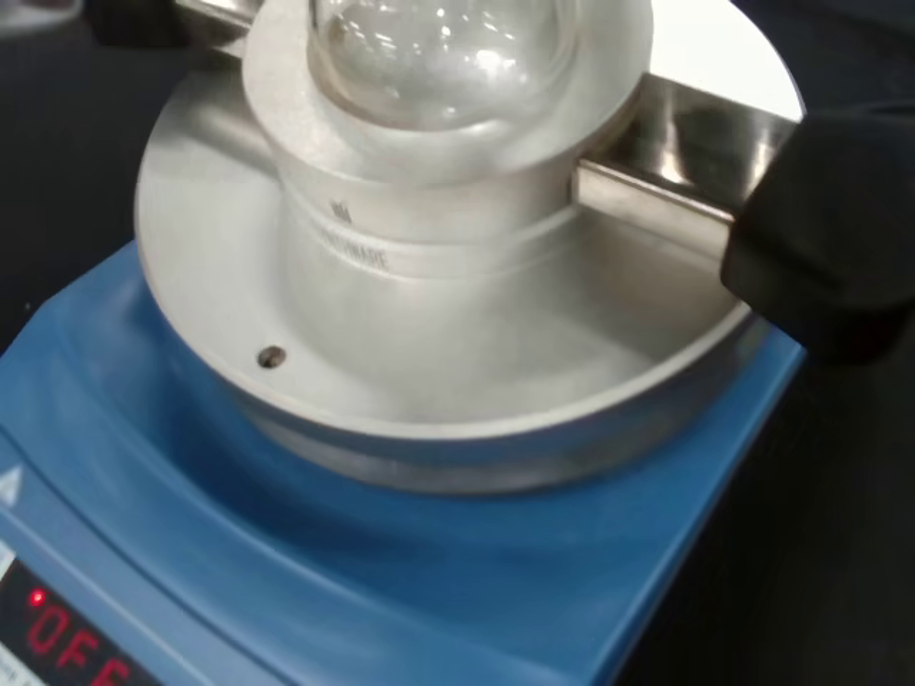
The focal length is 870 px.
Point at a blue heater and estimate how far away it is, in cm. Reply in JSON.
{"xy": [402, 413], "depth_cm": 15.5}
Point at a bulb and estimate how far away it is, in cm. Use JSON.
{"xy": [418, 65], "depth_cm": 15.5}
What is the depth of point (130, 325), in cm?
21.2
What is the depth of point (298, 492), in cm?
18.6
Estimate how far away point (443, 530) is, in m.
0.18
